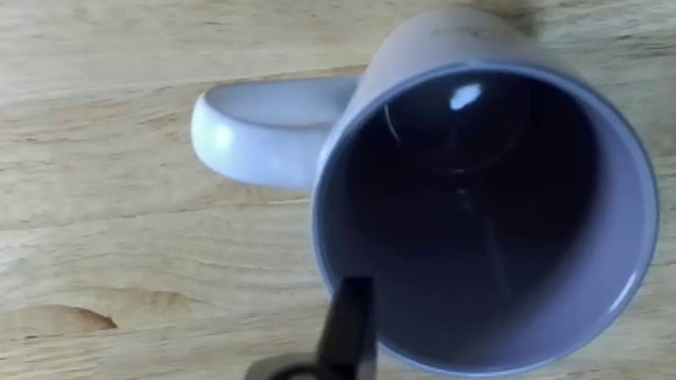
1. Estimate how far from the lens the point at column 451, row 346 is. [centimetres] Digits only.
20.5
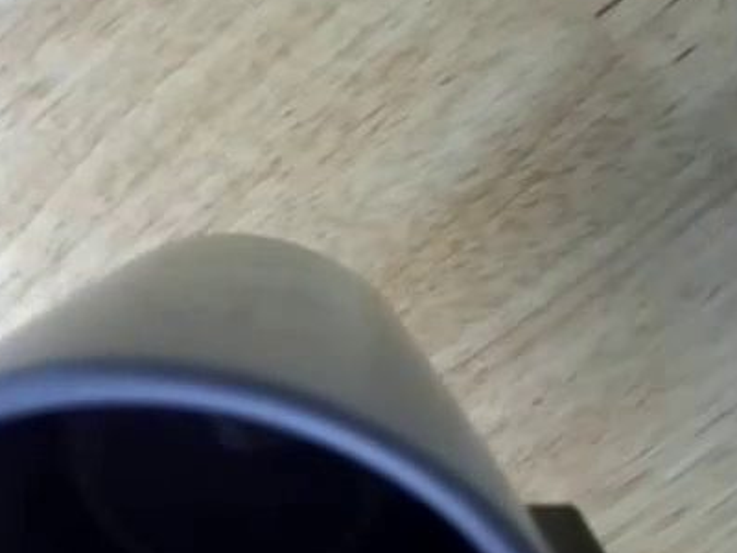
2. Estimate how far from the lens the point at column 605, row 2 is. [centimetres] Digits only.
31.3
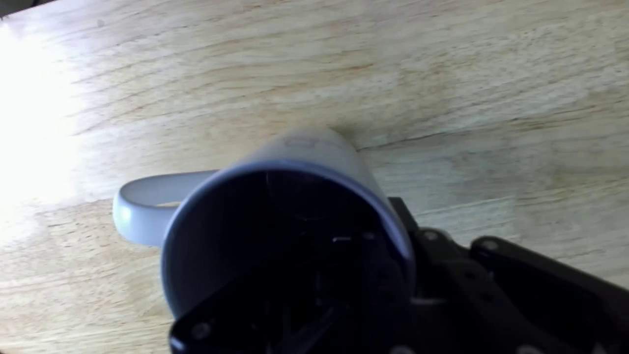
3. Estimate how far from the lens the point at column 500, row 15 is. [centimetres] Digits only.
21.5
